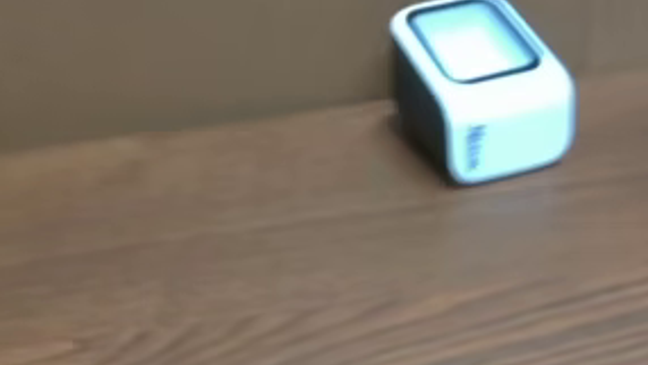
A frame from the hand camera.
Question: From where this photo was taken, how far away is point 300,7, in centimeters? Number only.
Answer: 60.3

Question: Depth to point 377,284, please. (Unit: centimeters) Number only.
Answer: 43.0

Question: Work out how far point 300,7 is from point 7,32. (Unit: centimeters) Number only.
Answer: 23.8

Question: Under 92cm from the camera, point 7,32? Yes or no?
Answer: Yes.

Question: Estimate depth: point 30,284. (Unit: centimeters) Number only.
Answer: 44.3

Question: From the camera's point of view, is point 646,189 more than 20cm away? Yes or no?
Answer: Yes.

